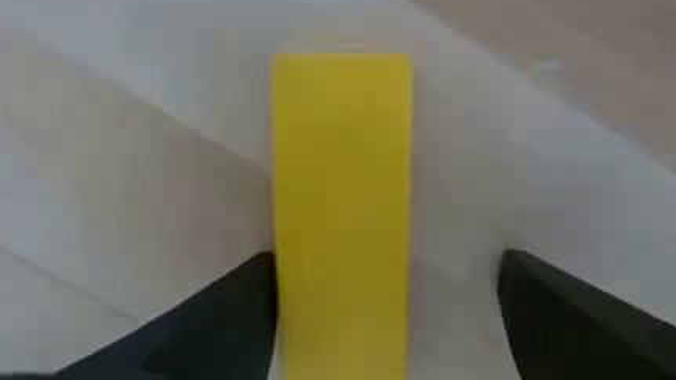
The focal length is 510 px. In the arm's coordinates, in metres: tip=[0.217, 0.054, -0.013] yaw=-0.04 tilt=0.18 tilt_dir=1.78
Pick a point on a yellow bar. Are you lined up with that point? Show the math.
Yellow bar: at (342, 241)
Spot straight below the gripper: (391, 274)
Offset right in the image ≈ -0.010 m
Offset up in the image ≈ 0.013 m
Image right, in the arm's axes = (cos(yaw), sin(yaw)) = (cos(-0.04), sin(-0.04)) = (0.999, -0.040)
Image up, in the arm's axes = (-sin(yaw), cos(yaw)) = (0.040, 0.999)
Move = offset right * image right + offset up * image up = -0.010 * (0.999, -0.040) + 0.013 * (0.040, 0.999) = (-0.009, 0.013) m
Target = tip + move = (0.217, 0.054) + (-0.009, 0.013) = (0.208, 0.067) m
Distance to move = sqrt((-0.009)^2 + 0.013^2) = 0.016 m
Lined up (within 0.02 m)? 0.016 < 0.02, so yes
